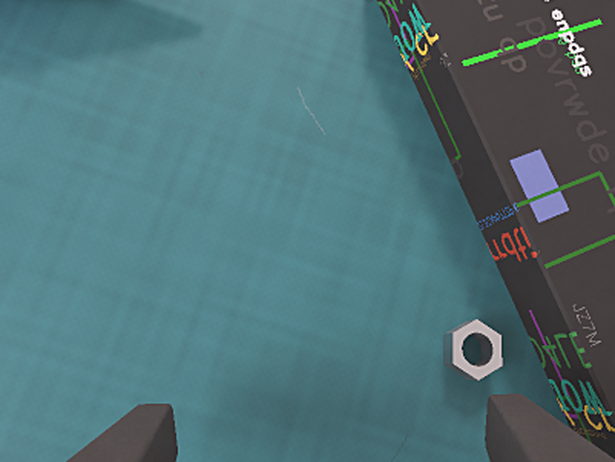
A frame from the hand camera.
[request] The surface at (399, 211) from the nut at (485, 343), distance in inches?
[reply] About 1.6 inches apart.
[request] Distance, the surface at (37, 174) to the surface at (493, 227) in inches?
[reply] Roughly 4.5 inches.
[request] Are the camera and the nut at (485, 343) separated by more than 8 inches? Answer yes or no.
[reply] no
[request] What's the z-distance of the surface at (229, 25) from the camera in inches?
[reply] It's 6.4 inches away.
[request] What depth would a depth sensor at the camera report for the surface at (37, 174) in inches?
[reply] Roughly 5.7 inches from the viewpoint.
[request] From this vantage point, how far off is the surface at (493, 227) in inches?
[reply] Around 6.1 inches.
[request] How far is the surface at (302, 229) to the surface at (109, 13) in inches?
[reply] It's about 3.0 inches.
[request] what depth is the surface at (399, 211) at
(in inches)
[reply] Approximately 6.2 inches.
